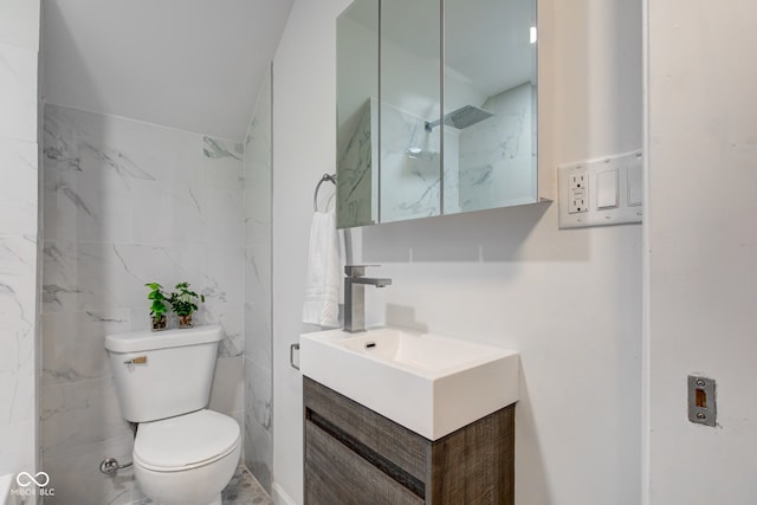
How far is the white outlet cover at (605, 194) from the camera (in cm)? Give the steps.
Edges: (557, 189), (643, 189)
Actual span ≈ 17.2 cm
Span in pixels = 643 - 557 = 86 px
Focal length ≈ 360 px
Depth = focal length × actual span / span in pixels = 360 × 17.2 / 86 = 72.0 cm
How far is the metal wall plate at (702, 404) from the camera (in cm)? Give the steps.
Edges: (702, 376), (702, 425)
Actual span ≈ 6.8 cm
Span in pixels = 425 - 376 = 49 px
Depth = focal length × actual span / span in pixels = 360 × 6.8 / 49 = 50.0 cm
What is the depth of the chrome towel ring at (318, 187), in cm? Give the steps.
Edges: (336, 174), (313, 205)
Actual span ≈ 15.1 cm
Span in pixels = √((336 - 313)² + (205 - 174)²) = 39 px
Depth = focal length × actual span / span in pixels = 360 × 15.1 / 39 = 139.4 cm
